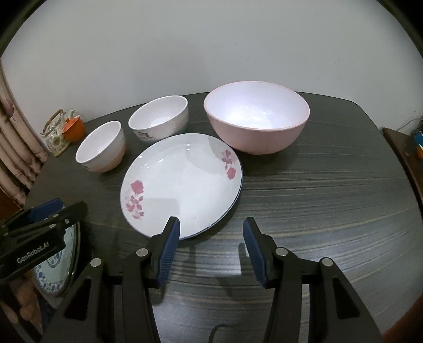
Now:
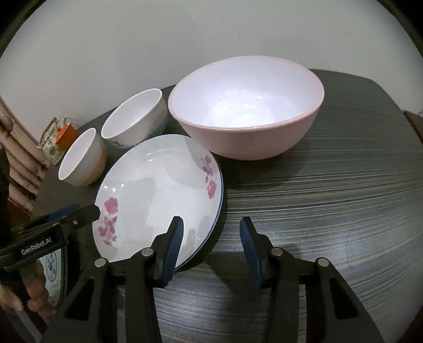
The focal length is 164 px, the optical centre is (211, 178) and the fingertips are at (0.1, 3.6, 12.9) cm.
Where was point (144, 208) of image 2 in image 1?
[169, 189]
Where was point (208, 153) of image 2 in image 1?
[228, 147]
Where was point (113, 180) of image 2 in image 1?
[140, 166]
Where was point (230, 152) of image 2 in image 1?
[245, 146]
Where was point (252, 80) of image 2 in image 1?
[260, 99]
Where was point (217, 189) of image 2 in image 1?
[237, 172]
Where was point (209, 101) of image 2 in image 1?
[232, 109]
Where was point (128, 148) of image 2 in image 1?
[155, 141]
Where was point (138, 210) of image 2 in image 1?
[164, 191]
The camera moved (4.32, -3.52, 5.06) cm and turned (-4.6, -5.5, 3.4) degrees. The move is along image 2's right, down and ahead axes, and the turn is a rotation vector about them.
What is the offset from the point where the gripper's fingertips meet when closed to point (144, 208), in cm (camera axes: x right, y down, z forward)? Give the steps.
Match in image 1: (169, 189)
Lens distortion: too large to triangulate
Estimated depth ~ 17.7 cm
Right of the camera ~ -7.8 cm
Down from the camera ~ 3.5 cm
From the fingertips = (right, down, depth) - fingertips = (-7.8, 3.5, 17.7) - (0.1, 3.6, 12.9) = (-7.9, -0.1, 4.8) cm
Would the fingertips close on that exact spot? no
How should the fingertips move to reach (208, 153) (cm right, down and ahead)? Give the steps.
Match in image 1: (228, 147)
Lens distortion: small
Corrected for the turn = (228, 147) rotated by (4.6, 5.5, -3.4) degrees = (242, 131)
Disparity in x = 242 - 208 = 34 px
Pixels from centre = 242 - 211 = 31 px
Depth = (focal length * move right - pixels from centre * move ahead) / disparity = (164 * 4.32 - 31 * 5.06) / 34 = (708.48 - 156.86) / 34 = 551.62 / 34 = 16.2 cm
Right of the camera = (x - centre x) * depth / focal length = (208 - 211) * 16.2 / 164 = -0.3 cm
Down from the camera = (y - centre y) * depth / focal length = (153 - 178) * 16.2 / 164 = -2.5 cm
From the fingertips = (right, down, depth) - fingertips = (-0.3, -2.5, 16.2) - (0.1, 3.6, 12.9) = (-0.4, -6.1, 3.3) cm
Would the fingertips close on that exact spot? no
